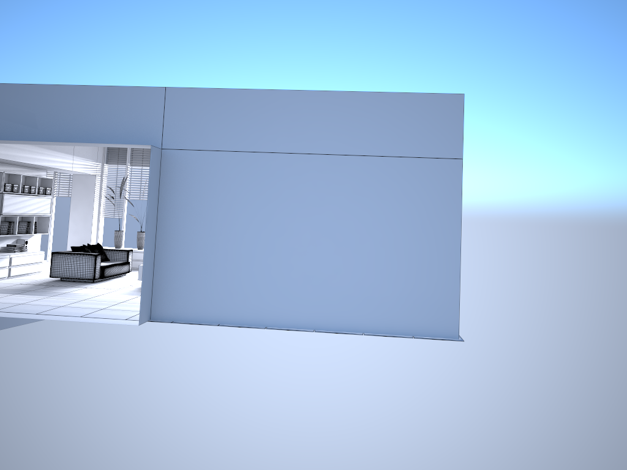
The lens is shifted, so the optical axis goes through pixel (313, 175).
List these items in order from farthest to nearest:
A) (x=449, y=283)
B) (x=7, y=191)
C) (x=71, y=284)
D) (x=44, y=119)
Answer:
(x=7, y=191) → (x=71, y=284) → (x=44, y=119) → (x=449, y=283)

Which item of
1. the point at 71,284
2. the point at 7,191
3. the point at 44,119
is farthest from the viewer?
the point at 7,191

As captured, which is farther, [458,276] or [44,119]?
[44,119]

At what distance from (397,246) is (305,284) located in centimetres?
125

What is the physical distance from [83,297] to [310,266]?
13.2 feet

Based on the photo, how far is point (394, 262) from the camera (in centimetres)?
674

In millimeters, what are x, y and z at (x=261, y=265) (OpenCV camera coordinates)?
(-660, 1160, 6884)

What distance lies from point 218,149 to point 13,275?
6.03 meters

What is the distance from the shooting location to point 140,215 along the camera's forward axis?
2533 centimetres

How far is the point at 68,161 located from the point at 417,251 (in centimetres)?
872

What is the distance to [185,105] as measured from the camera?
7147 mm

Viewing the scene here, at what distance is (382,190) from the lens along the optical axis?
683 cm

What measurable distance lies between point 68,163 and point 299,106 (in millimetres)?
7371

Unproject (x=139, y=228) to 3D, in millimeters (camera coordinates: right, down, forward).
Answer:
(-8152, 2508, 25255)

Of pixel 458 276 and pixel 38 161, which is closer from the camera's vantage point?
pixel 458 276

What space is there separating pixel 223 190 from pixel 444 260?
2935 millimetres

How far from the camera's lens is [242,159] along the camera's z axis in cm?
702

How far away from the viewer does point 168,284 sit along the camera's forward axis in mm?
6967

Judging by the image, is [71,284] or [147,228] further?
[71,284]

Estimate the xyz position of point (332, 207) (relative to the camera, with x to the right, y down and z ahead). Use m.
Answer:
(0.25, 0.41, 6.87)

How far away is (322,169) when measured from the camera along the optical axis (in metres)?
6.92

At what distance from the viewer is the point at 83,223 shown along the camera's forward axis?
13281 millimetres

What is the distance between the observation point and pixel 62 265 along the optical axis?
10.1 m
